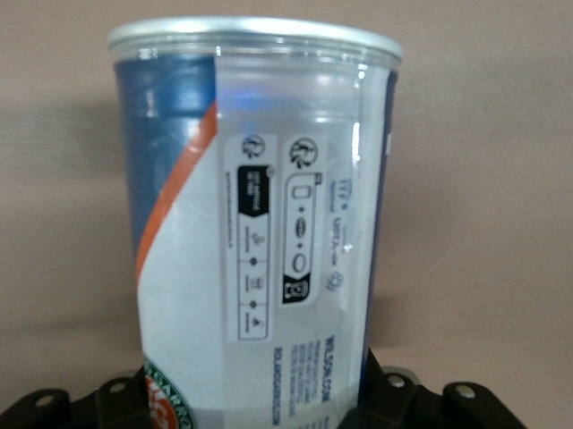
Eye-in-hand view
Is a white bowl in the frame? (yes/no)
no
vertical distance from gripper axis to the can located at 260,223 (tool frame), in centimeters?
up: 6.7 cm
